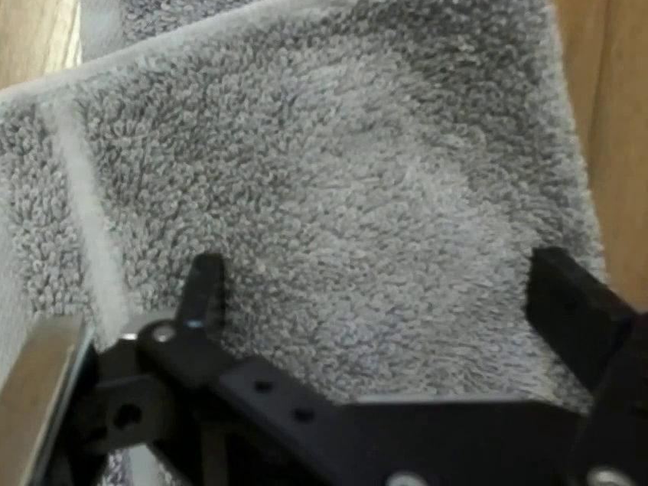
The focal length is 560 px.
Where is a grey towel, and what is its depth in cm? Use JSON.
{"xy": [323, 136], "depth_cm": 16.6}
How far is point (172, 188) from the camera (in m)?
0.167
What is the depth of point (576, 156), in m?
0.166
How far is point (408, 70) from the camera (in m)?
0.165
